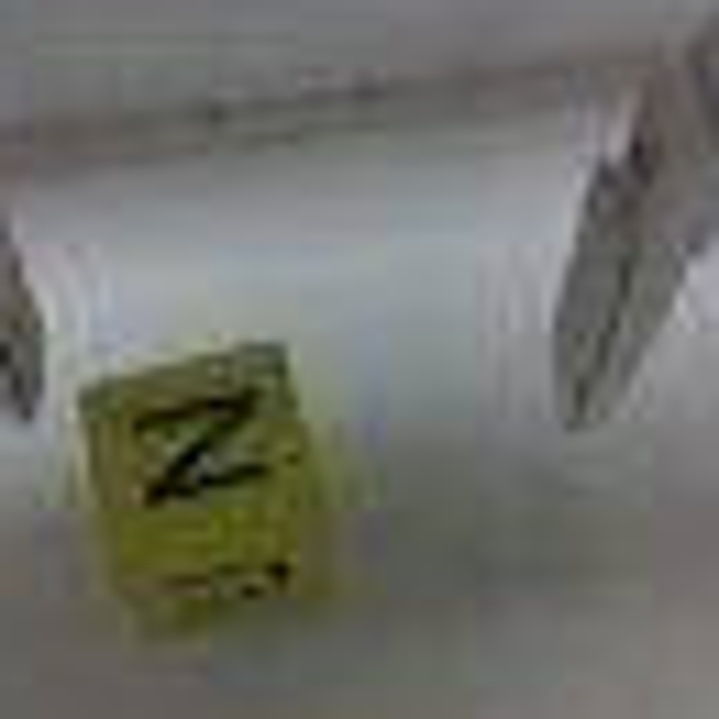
From the camera's point of view, is the spot at pixel <160, 315> more than 20 inches away? Answer: no
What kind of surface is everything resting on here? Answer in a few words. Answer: A plain, whitish surface
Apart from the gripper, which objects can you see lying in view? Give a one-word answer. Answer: Block
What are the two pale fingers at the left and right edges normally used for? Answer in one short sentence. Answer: They are used to grasp and hold objects.
Could you estimate how far the yellow block near <215, 492> is from the camera? Give it in inches. Digits only. Answer: 7.0
Where along the depth axis is the spot at pixel <680, 459>, counting from the camera? Give it in inches. Digits only. Answer: 8.6
Estimate the true distance between the spot at pixel <536, 470> and the yellow block near <215, 492>. Give it in inches. Digits only. Answer: 2.6
